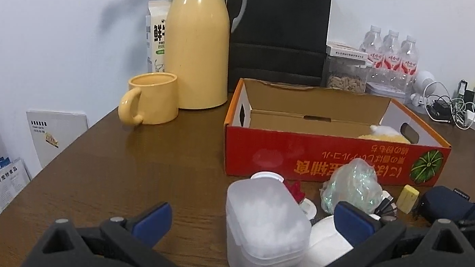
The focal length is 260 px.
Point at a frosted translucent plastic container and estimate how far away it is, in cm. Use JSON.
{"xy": [268, 226], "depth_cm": 14.6}
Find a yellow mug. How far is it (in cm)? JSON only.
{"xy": [150, 100], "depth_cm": 41.5}
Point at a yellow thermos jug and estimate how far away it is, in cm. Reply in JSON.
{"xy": [197, 19], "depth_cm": 43.3}
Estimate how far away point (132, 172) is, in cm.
31.0
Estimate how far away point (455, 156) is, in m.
0.426
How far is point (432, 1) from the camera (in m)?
0.570
